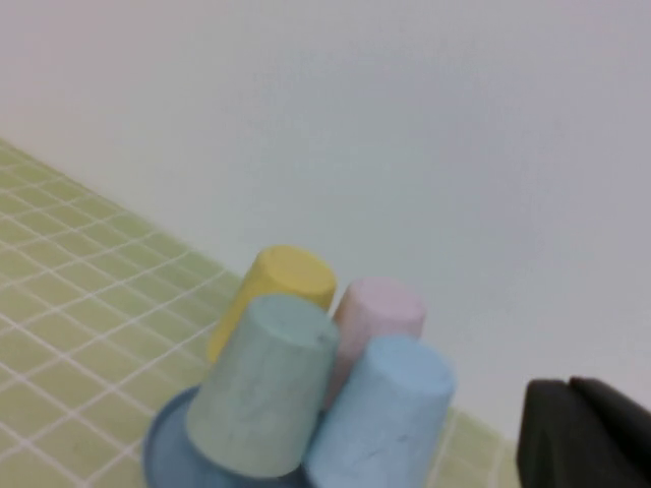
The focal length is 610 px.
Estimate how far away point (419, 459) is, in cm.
35.3
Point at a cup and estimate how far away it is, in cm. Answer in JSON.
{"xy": [254, 409], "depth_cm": 34.7}
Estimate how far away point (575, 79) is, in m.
0.498
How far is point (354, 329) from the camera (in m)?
0.401
